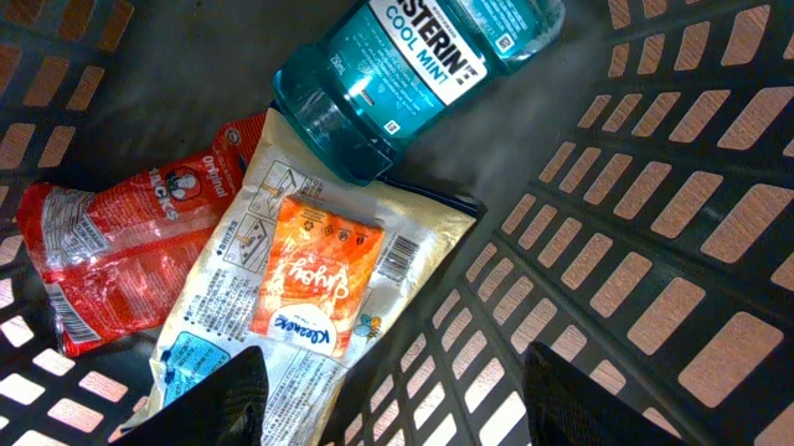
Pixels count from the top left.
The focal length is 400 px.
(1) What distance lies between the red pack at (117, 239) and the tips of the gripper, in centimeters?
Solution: About 19.2 centimeters
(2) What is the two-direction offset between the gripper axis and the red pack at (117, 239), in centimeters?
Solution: 14.9 centimeters to the left, 2.9 centimeters down
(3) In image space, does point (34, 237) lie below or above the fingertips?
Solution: Above
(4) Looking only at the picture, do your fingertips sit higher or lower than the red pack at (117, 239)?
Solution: Lower
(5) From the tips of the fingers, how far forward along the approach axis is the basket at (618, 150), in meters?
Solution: About 0.111 meters
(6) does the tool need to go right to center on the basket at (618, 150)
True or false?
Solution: True
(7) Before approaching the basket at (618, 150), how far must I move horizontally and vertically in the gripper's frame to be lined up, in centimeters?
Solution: 10.3 centimeters to the right, 2.1 centimeters up
